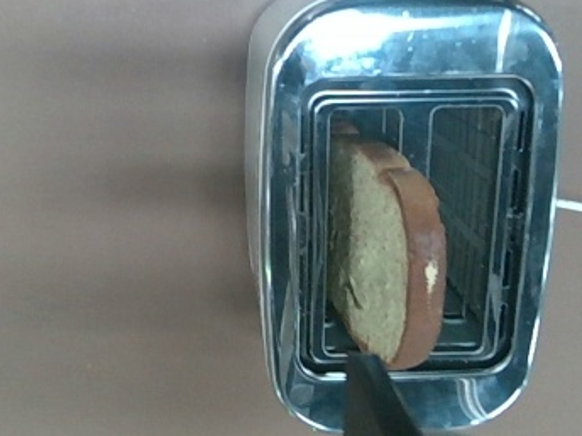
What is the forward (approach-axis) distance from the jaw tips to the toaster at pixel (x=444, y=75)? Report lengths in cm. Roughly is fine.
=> 17 centimeters
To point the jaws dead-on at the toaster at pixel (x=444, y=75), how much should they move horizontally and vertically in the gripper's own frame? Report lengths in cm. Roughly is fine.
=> right by 13 centimeters and up by 7 centimeters
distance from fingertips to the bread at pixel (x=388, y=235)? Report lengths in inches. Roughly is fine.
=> 7 inches
